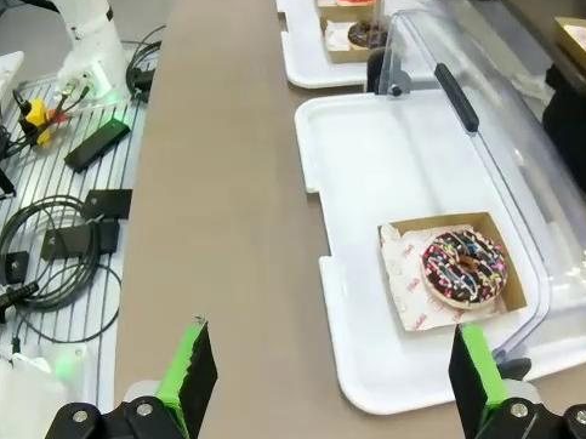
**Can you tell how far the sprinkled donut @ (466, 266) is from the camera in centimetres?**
About 45 centimetres

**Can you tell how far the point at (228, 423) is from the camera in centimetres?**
About 40 centimetres

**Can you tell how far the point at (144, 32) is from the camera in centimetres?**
About 253 centimetres

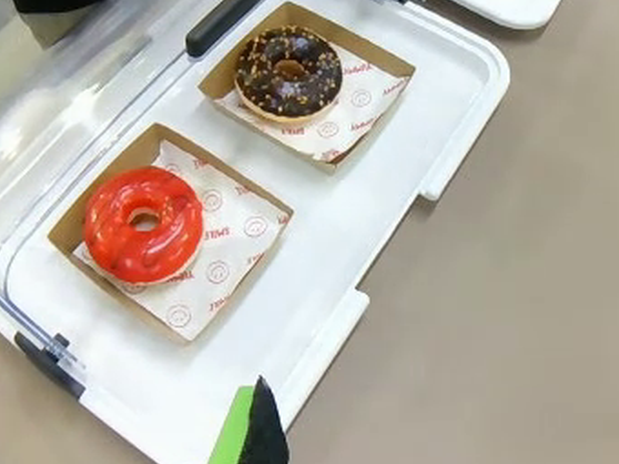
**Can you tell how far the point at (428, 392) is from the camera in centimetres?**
About 47 centimetres

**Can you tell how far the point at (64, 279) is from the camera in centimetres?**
About 49 centimetres

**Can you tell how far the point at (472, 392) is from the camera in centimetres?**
About 47 centimetres

